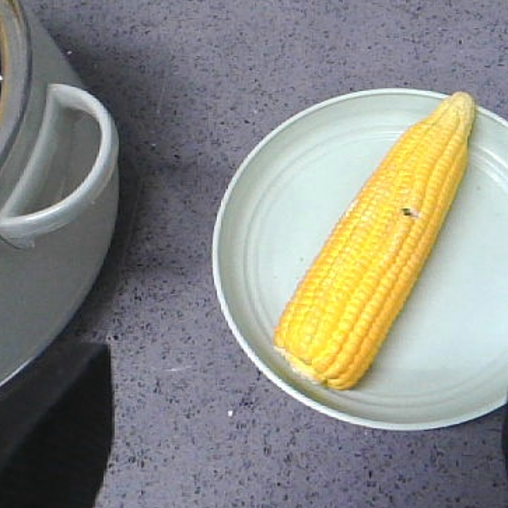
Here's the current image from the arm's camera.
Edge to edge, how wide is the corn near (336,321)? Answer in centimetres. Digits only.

4.7

